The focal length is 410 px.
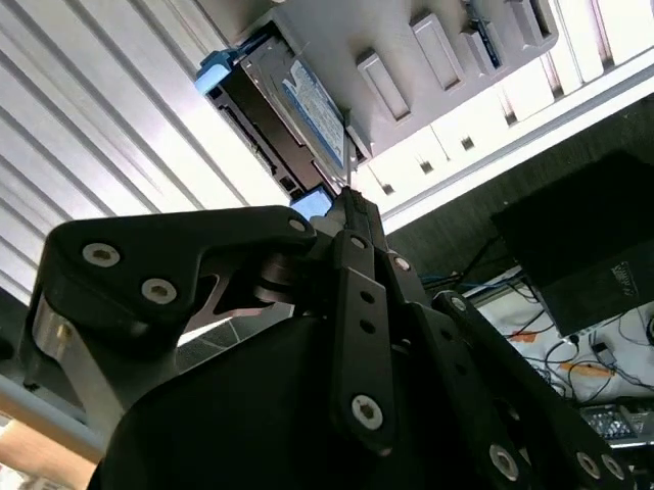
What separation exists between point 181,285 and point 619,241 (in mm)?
1163

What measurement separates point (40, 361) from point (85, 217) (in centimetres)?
36.0

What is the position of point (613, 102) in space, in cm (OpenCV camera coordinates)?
(23.5, -11.4, 32.7)

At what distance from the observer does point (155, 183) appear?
0.376 m

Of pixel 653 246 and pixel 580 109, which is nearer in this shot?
pixel 580 109

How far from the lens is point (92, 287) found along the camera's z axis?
0.070 m

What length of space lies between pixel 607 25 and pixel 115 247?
36.9cm

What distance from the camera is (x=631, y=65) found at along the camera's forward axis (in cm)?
31.2

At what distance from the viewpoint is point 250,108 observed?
0.611ft

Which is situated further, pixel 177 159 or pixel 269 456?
pixel 177 159

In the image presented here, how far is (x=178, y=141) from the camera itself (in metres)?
0.353

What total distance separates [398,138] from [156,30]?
0.681 ft

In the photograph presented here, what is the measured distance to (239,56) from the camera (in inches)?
7.41

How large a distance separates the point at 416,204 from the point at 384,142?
0.072 meters

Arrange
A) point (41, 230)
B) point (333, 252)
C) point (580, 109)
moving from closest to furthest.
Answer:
point (333, 252), point (580, 109), point (41, 230)

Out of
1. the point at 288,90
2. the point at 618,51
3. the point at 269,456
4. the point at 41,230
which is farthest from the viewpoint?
the point at 41,230

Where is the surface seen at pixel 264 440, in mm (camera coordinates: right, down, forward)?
(-10, 31, 62)

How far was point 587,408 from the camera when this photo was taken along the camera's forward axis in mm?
1648

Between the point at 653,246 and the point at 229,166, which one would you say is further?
the point at 653,246

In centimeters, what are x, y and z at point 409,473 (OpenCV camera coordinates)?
(1.4, 3.8, 6.6)

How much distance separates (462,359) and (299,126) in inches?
5.73

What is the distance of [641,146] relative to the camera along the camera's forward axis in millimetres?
1168

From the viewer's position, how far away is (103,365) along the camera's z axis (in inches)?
2.76
